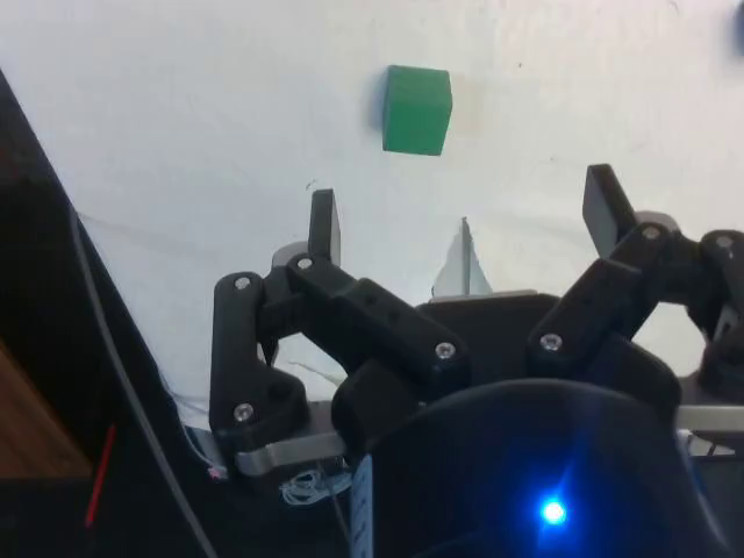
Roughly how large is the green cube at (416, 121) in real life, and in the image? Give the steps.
Actual size ≈ 6.8 cm
Edge pixels: (413, 152), (422, 68)
Size in the image = √((422 − 413)² + (152 − 68)²) = 84 px
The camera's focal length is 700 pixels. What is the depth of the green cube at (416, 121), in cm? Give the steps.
Distance from the camera = focal length × actual size ÷ size in the image = 700 × 6.8 ÷ 84 = 56.7 cm
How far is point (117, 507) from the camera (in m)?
1.12
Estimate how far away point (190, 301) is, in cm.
78.7
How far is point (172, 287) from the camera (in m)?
0.77
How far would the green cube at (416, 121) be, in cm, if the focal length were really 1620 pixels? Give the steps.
Distance from the camera = focal length × actual size ÷ size in the image = 1620 × 6.8 ÷ 84 = 131.1 cm
